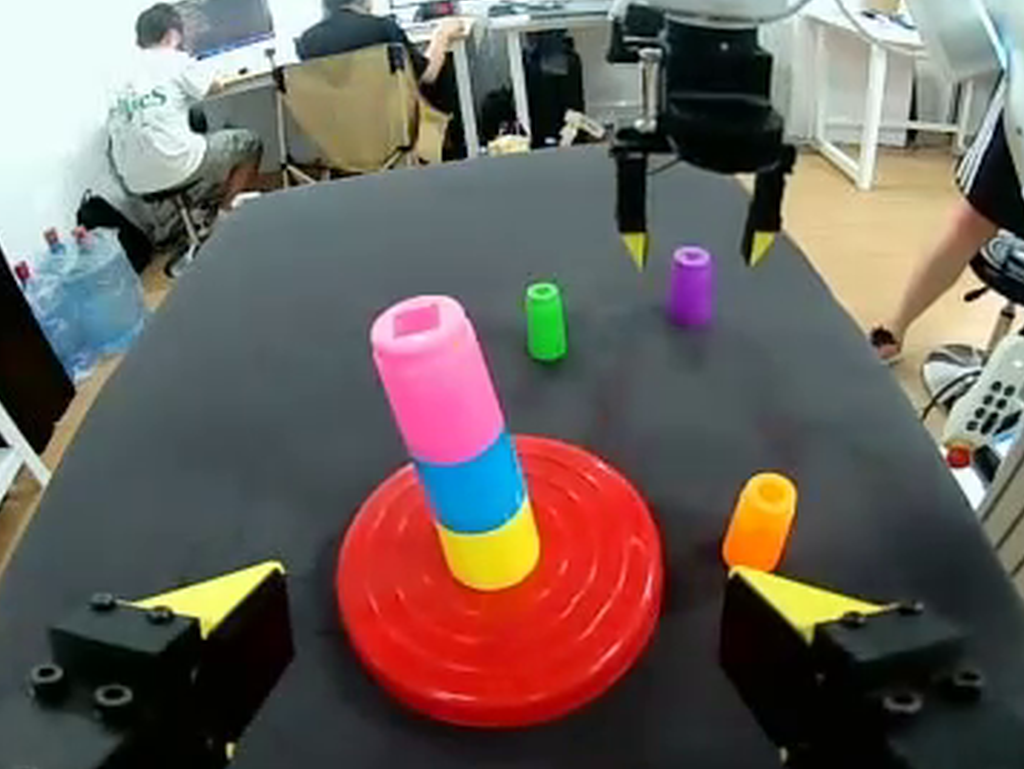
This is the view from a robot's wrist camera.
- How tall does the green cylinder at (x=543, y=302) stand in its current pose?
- Its top is 5.1 cm up.
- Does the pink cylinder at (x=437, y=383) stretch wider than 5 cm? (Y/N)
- N
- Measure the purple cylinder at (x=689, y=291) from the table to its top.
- Its top is 5.3 cm up.
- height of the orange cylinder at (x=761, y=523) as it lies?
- It's 5.5 cm tall.
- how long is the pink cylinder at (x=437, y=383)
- Roughly 6.2 cm.
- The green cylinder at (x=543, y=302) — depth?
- 42.2 cm from the camera.
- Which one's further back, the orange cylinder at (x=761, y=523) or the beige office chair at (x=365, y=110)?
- That's the beige office chair.
